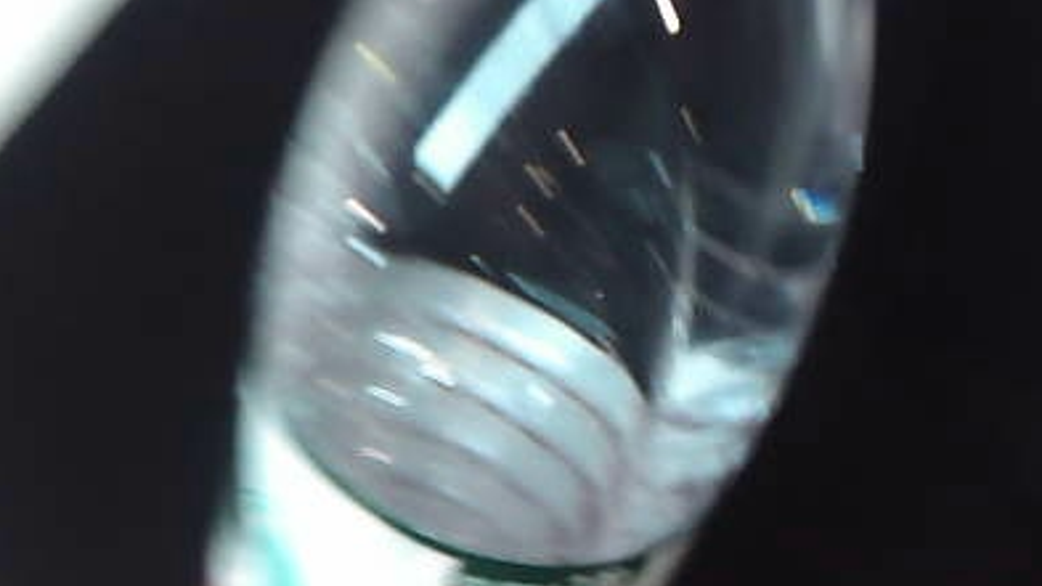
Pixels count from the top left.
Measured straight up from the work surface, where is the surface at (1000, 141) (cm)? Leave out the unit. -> 0.0
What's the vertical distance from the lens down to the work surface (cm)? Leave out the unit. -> 15.3
